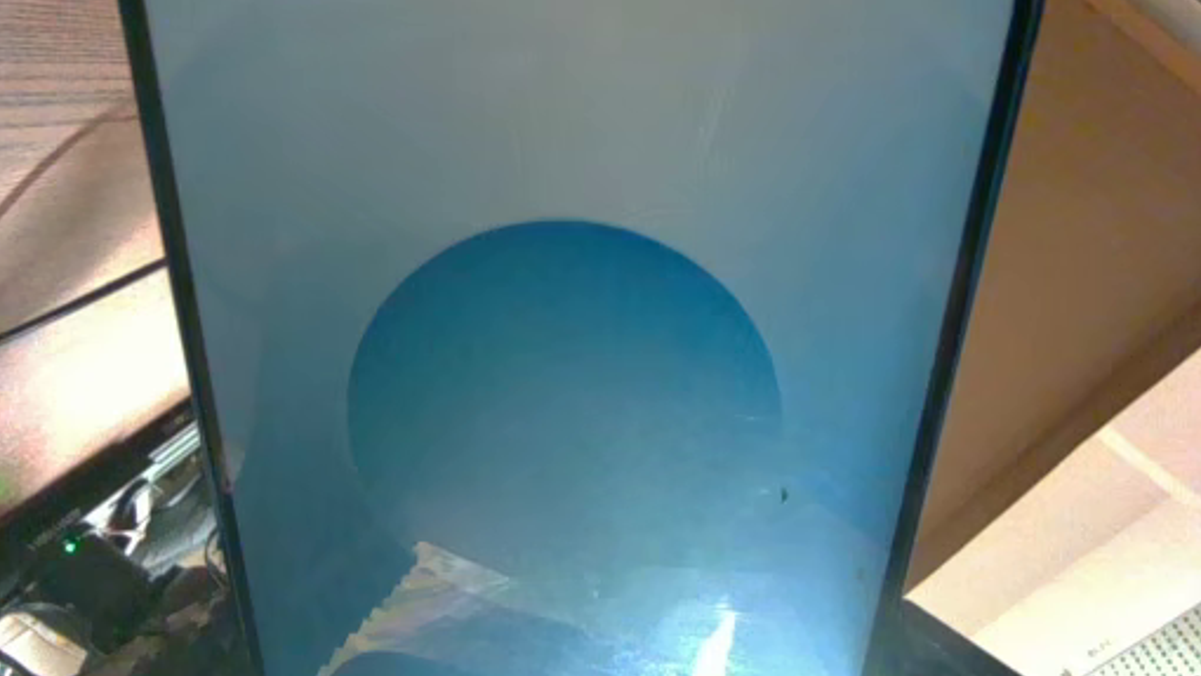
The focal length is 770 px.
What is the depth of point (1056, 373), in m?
0.881
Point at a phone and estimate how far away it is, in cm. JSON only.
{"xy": [575, 175], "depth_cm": 7.1}
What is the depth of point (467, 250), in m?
0.074
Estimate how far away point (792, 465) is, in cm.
8.1
